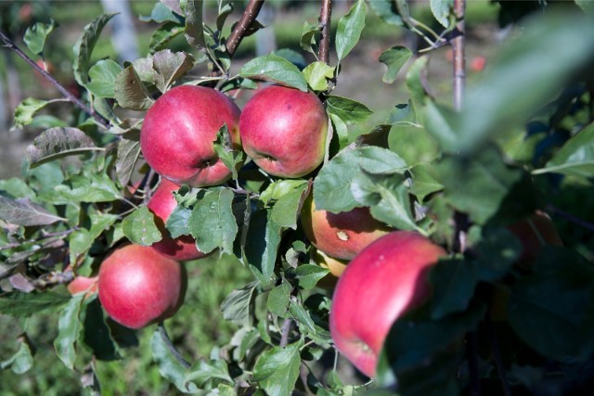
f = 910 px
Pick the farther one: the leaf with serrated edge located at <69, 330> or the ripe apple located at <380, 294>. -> The leaf with serrated edge.
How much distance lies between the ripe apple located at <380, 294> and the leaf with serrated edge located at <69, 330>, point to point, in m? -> Approx. 0.333 m.
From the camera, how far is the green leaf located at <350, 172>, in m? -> Approx. 0.566 m.
